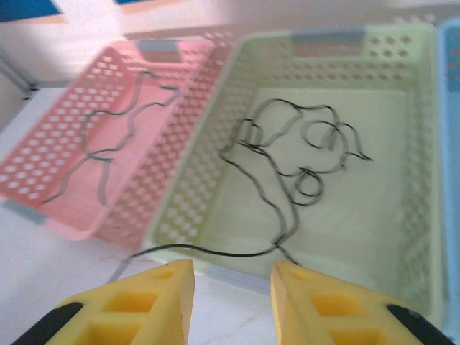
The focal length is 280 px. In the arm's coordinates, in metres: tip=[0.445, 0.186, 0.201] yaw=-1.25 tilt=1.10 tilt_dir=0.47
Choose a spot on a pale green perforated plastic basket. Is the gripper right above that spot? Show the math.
Pale green perforated plastic basket: at (372, 233)
Where the gripper would land: (289, 332)
Offset right in the image: about 0.087 m
Offset up in the image: about 0.080 m
Image right, in the arm's axes = (cos(yaw), sin(yaw)) = (cos(-1.25), sin(-1.25)) = (0.315, -0.949)
Image up, in the arm's axes = (-sin(yaw), cos(yaw)) = (0.949, 0.315)
Move = offset right * image right + offset up * image up = 0.087 * (0.315, -0.949) + 0.080 * (0.949, 0.315) = (0.103, -0.057) m
New position = tip + move = (0.445, 0.186) + (0.103, -0.057) = (0.548, 0.129) m
Length of the move = sqrt(0.103^2 + (-0.057)^2) = 0.118 m
Lined up (within 0.02 m)? 0.118 >= 0.02, so no
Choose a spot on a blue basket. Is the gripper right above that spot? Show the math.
Blue basket: at (449, 30)
Where the gripper would land: (289, 332)
Offset right in the image: about 0.187 m
Offset up in the image: about 0.240 m
Image right, in the arm's axes = (cos(yaw), sin(yaw)) = (cos(-1.25), sin(-1.25)) = (0.315, -0.949)
Image up, in the arm's axes = (-sin(yaw), cos(yaw)) = (0.949, 0.315)
Move = offset right * image right + offset up * image up = 0.187 * (0.315, -0.949) + 0.240 * (0.949, 0.315) = (0.287, -0.102) m
New position = tip + move = (0.445, 0.186) + (0.287, -0.102) = (0.732, 0.084) m
Length of the move = sqrt(0.287^2 + (-0.102)^2) = 0.305 m
Lined up (within 0.02 m)? 0.305 >= 0.02, so no
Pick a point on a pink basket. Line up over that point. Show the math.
Pink basket: at (34, 169)
Where the gripper would land: (289, 332)
Offset right in the image: about -0.323 m
Offset up in the image: about 0.198 m
Image right, in the arm's axes = (cos(yaw), sin(yaw)) = (cos(-1.25), sin(-1.25)) = (0.315, -0.949)
Image up, in the arm's axes = (-sin(yaw), cos(yaw)) = (0.949, 0.315)
Move = offset right * image right + offset up * image up = -0.323 * (0.315, -0.949) + 0.198 * (0.949, 0.315) = (0.086, 0.369) m
New position = tip + move = (0.445, 0.186) + (0.086, 0.369) = (0.531, 0.555) m
Length of the move = sqrt(0.086^2 + 0.369^2) = 0.379 m
Lined up already (within 0.02 m)? 0.379 >= 0.02, so no
